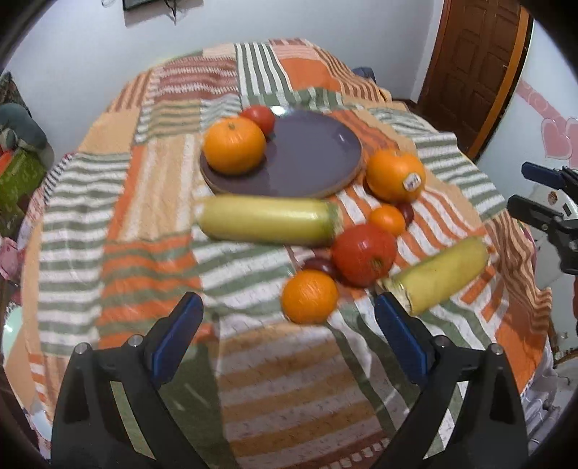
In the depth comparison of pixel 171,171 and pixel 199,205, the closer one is pixel 199,205.
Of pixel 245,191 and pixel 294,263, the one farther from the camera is pixel 245,191.
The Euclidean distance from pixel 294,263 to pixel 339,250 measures 0.040 m.
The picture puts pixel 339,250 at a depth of 0.148 m.
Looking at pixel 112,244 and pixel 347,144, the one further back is pixel 347,144.
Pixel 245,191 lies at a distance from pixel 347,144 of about 0.138 m.
